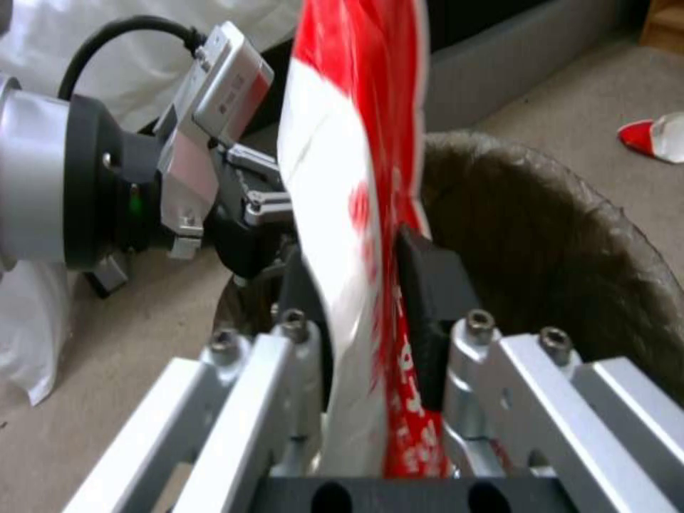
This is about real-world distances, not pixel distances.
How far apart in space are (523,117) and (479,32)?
0.241m

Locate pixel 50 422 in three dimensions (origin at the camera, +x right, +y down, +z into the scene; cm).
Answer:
(-57.6, 24.4, 67.8)

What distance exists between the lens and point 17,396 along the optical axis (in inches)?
28.46

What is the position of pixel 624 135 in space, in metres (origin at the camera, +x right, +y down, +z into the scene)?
(0.674, -0.221, 0.819)

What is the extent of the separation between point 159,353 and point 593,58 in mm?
1377

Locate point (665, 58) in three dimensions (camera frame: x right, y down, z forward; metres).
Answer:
(0.938, -0.435, 0.998)

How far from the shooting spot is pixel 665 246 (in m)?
0.638

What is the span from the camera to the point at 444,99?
882mm

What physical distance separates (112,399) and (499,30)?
108.3 cm

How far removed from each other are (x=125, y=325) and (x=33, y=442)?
8.62 inches

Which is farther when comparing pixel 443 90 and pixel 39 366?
pixel 443 90

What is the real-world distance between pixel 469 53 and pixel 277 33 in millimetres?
474

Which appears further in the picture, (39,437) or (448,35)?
(448,35)

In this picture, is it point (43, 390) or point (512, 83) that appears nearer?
point (43, 390)

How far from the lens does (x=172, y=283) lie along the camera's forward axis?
835mm

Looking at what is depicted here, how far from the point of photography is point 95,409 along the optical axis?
0.676 meters

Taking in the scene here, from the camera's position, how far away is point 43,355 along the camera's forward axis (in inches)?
27.43

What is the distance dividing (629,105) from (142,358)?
1.284 m

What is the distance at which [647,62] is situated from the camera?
1.009 meters

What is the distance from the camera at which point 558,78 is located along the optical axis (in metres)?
1.055

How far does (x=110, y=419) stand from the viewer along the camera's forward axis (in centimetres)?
65.7
